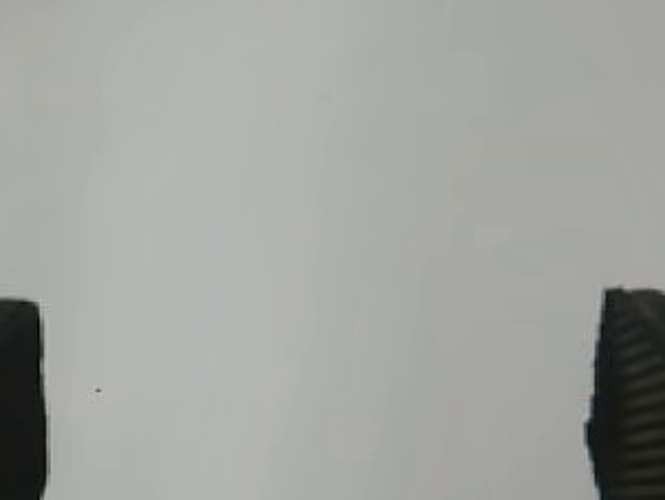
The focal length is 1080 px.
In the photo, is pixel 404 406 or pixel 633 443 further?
pixel 404 406

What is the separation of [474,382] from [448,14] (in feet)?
0.56

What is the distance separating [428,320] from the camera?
390 millimetres

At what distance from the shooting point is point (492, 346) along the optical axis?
0.39m

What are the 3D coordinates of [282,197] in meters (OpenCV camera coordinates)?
(-0.019, -0.020, 0.414)

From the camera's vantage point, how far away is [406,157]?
16.75 inches

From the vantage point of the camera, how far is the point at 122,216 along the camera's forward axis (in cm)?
40.6

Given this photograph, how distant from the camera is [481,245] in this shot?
0.41 meters

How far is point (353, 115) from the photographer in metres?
0.43

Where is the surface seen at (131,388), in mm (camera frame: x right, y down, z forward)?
(-68, 47, 373)

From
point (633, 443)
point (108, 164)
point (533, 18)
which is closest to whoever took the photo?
point (633, 443)

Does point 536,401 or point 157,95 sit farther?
point 157,95

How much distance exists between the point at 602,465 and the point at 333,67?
34.2cm

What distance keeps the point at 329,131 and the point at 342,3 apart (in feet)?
0.23

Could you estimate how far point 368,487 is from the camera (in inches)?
14.14

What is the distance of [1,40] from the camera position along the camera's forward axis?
0.45 metres

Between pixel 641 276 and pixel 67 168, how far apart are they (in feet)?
0.73

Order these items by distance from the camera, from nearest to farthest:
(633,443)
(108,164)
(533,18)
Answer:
(633,443), (108,164), (533,18)

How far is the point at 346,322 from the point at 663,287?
4.65 inches

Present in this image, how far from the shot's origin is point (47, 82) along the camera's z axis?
437 mm

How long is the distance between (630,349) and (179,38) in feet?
1.21

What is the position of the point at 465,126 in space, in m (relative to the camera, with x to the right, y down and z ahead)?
(0.054, -0.050, 0.434)

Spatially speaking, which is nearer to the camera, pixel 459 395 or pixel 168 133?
pixel 459 395
